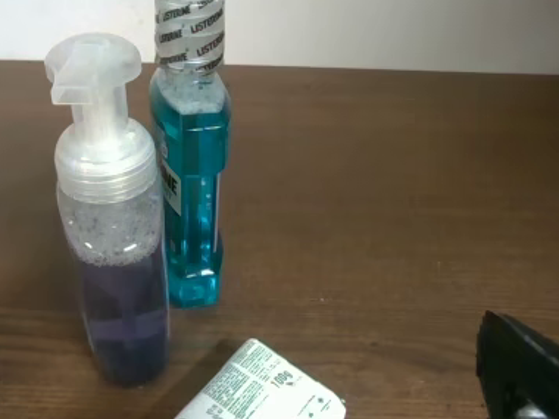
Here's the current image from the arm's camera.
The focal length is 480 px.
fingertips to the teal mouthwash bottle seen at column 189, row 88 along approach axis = 13.9 centimetres
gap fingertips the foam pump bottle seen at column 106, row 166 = 10.3 centimetres
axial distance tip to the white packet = 7.5 centimetres
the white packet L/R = right
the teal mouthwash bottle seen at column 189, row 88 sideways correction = left by 1.1 centimetres
